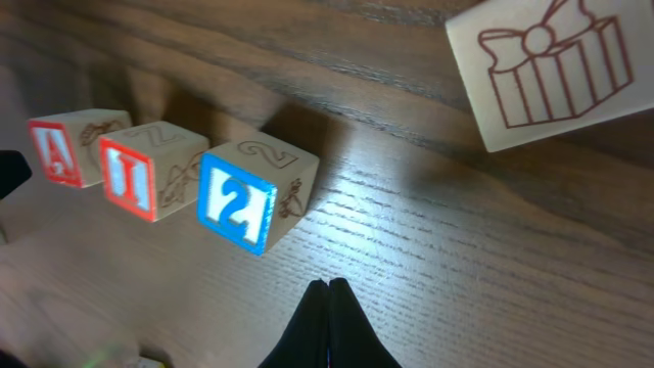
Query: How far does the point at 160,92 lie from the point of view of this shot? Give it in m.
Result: 0.148 meters.
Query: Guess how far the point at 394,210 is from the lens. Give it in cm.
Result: 11.9 centimeters.
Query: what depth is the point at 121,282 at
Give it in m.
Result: 0.228 meters.
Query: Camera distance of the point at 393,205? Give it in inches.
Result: 4.7 inches.
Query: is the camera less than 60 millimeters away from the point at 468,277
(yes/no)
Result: No.
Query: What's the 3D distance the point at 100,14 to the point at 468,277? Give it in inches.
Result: 7.4 inches.
